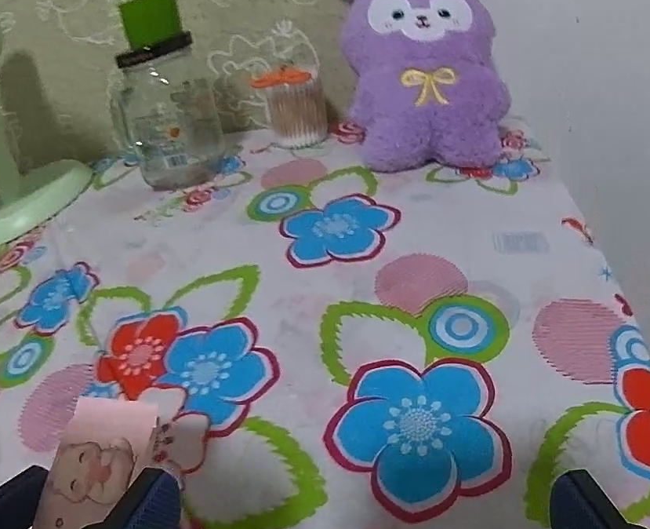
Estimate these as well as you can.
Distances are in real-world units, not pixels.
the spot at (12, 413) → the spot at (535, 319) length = 0.308 meters
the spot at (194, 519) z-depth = 0.173 meters
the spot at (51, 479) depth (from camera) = 0.139 meters
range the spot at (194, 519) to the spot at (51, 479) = 0.064 meters
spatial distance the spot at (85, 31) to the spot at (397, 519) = 0.595 meters
